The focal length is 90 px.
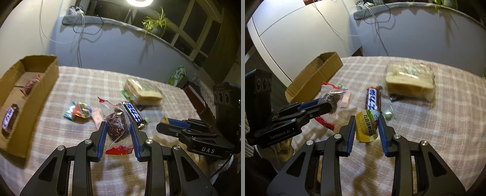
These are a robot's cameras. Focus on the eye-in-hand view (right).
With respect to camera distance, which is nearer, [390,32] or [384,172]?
[384,172]

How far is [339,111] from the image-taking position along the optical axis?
8.71 inches

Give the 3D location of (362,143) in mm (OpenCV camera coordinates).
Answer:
(-6, 90, 155)

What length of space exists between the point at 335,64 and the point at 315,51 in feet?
0.810

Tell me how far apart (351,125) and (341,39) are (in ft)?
2.152

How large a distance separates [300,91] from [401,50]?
27.20 inches

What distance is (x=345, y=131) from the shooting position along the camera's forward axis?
8.8 centimetres

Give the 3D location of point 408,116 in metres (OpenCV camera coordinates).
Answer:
(0.082, 0.040, 0.160)

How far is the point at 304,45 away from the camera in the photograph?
0.365 m

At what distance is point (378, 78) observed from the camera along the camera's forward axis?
0.247m

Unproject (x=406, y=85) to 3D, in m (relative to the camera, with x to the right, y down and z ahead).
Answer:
(0.075, -0.018, 0.161)

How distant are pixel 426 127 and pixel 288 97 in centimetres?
43.9

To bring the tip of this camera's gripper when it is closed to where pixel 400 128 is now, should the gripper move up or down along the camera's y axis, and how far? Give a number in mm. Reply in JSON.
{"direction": "down", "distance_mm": 23}

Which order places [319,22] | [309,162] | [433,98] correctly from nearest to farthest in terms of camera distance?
[309,162], [433,98], [319,22]

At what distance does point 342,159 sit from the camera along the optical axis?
0.144m

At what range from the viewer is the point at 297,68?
0.374 meters

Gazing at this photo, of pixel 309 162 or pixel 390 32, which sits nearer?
pixel 309 162

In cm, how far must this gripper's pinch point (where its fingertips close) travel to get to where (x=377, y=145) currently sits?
5.8

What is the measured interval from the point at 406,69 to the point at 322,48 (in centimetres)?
50.7

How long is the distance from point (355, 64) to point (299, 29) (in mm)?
389

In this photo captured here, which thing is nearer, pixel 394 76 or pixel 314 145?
pixel 314 145

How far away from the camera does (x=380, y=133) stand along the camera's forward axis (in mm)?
94

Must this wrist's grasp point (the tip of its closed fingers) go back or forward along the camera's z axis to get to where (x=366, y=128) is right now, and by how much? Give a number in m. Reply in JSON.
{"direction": "back", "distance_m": 0.021}

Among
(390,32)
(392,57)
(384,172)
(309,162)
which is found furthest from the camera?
(390,32)

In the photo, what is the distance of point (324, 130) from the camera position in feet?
0.646

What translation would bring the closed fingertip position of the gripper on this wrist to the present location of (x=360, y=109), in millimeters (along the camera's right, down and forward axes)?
(-13, -6, 78)

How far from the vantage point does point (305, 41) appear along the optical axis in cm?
35.9
